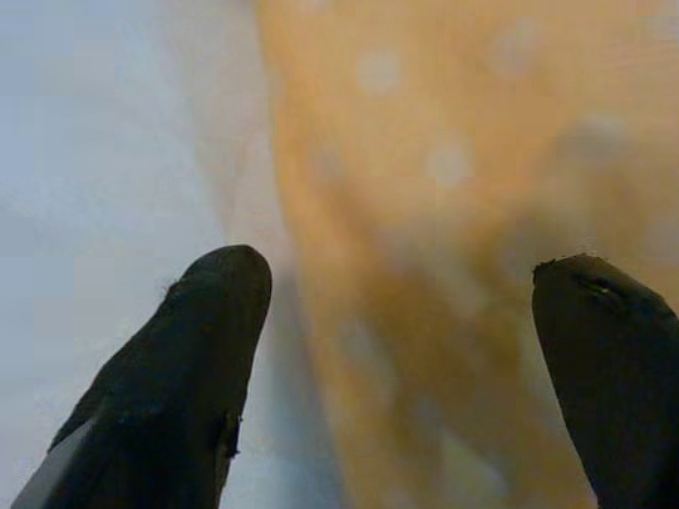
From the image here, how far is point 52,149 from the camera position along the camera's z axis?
0.545 ft

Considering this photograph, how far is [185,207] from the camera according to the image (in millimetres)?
158

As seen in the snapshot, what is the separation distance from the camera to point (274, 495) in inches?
5.26

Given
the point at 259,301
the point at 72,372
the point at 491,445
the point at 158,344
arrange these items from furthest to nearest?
the point at 72,372, the point at 491,445, the point at 259,301, the point at 158,344

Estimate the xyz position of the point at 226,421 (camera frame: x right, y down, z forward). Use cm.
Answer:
(-1.7, 2.5, 7.8)

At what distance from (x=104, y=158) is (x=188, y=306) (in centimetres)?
11.1

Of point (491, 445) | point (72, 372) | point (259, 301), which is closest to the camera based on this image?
point (259, 301)

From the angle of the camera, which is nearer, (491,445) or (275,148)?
(491,445)

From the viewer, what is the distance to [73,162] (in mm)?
165

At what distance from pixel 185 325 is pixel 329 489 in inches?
3.11

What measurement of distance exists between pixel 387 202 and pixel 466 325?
0.112 feet

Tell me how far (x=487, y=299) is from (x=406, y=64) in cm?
5.8

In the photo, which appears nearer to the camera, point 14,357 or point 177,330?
point 177,330

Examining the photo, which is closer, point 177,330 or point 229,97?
point 177,330

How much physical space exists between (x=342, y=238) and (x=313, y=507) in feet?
0.223

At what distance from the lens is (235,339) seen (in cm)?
8.1

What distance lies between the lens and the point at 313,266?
13.3 centimetres

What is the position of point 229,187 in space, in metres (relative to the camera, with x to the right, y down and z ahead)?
(-0.033, -0.020, 0.156)

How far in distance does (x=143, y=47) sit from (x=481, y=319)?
0.476 feet

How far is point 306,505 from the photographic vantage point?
131mm

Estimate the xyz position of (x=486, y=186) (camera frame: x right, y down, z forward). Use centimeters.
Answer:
(3.3, -1.5, 11.3)

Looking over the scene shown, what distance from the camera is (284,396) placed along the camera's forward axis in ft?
0.436

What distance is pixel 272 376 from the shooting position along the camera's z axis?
0.134 m
